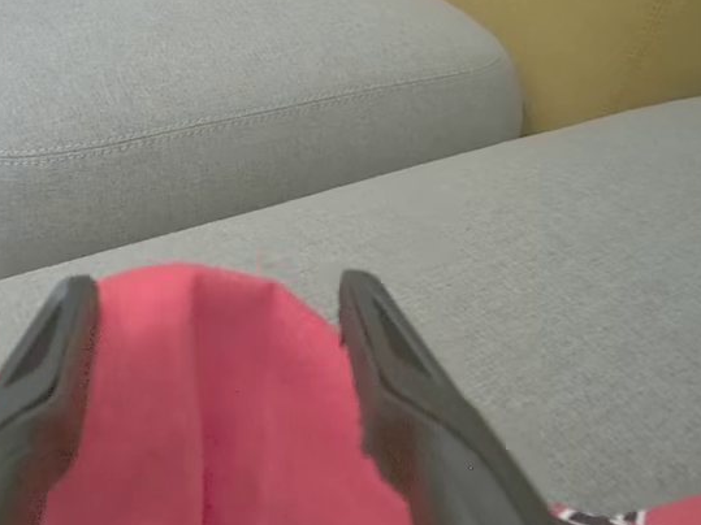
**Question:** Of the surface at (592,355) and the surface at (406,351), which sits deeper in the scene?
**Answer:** The surface at (592,355).

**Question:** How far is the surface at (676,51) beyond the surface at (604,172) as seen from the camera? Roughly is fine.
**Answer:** 23 centimeters.

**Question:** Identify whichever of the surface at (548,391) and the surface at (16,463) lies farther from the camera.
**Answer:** The surface at (548,391).

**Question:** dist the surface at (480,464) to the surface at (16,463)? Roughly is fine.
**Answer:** 5 centimeters.

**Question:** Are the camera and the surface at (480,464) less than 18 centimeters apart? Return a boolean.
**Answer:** True

